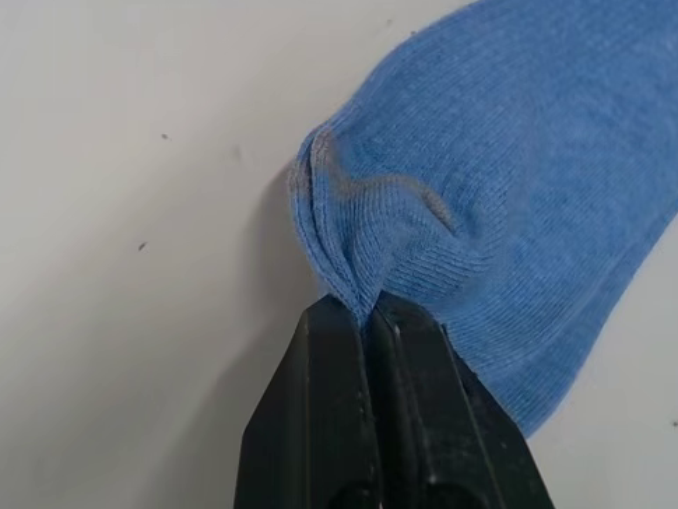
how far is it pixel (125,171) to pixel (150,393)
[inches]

2.0 inches.

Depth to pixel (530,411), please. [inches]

4.5 inches.

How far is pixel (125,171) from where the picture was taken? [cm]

12.1 centimetres.

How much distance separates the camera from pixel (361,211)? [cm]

10.0 centimetres.

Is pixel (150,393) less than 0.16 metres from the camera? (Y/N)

Y.

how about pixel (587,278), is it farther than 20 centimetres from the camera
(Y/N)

N.

